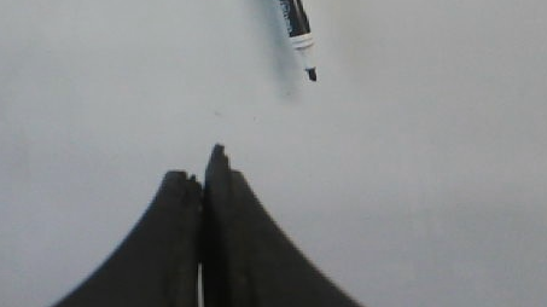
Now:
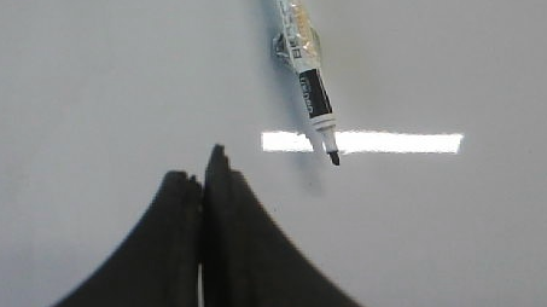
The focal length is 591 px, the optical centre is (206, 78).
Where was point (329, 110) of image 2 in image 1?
[307, 30]
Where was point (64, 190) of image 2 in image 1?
[52, 107]
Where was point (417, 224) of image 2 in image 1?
[386, 129]
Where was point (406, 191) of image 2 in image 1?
[378, 99]
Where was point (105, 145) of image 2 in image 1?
[87, 63]
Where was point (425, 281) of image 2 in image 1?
[390, 178]
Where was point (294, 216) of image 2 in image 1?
[271, 125]
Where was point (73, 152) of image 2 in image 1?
[56, 71]
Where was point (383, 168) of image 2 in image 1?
[358, 79]
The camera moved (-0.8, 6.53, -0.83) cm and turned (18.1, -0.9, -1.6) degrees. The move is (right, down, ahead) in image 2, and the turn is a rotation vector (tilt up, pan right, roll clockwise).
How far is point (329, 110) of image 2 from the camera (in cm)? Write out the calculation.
In image 1: (307, 30)
Lens distortion: small
Without the rotation = (307, 30) rotated by (-18.1, 0.9, 1.6) degrees = (318, 223)
Parallax in y = 223 - 110 = 113 px
Pixels from centre = 223 - 78 = 145 px
Depth = (focal length * move down - pixels from centre * move ahead) / parallax = (591 * 6.53 - 145 * (-0.83)) / 113 = (3859.23 - (-120.35)) / 113 = 3979.58 / 113 = 35.2 cm
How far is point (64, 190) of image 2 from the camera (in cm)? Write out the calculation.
In image 1: (52, 107)
Lens distortion: small
Without the rotation = (52, 107) rotated by (-18.1, 0.9, 1.6) degrees = (48, 299)
Parallax in y = 299 - 190 = 109 px
Pixels from centre = 299 - 78 = 221 px
Depth = (focal length * move down - pixels from centre * move ahead) / parallax = (591 * 6.53 - 221 * (-0.83)) / 109 = (3859.23 - (-183.43)) / 109 = 4042.66 / 109 = 37.1 cm
